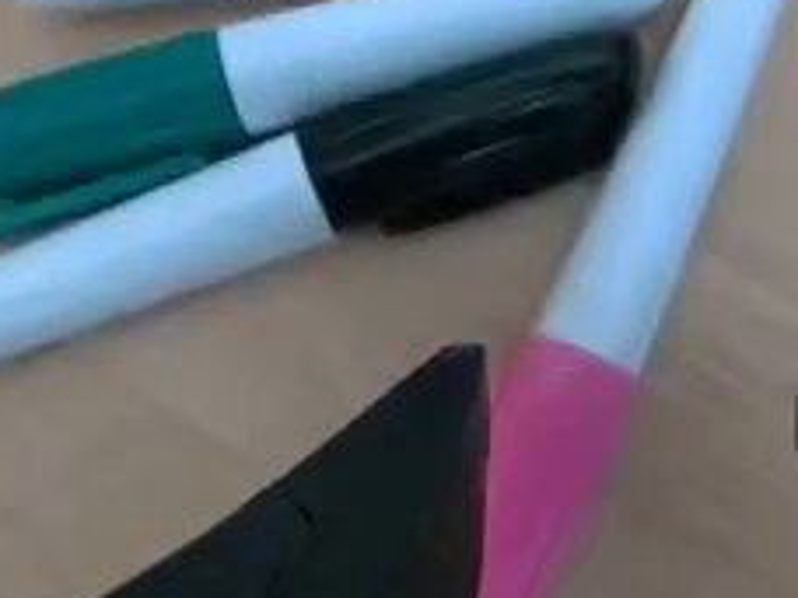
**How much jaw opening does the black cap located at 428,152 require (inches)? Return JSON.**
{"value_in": 0.6}

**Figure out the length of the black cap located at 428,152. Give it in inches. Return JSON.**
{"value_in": 1.4}

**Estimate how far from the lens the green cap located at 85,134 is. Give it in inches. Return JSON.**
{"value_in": 4.7}

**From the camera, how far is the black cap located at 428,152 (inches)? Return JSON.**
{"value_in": 4.8}

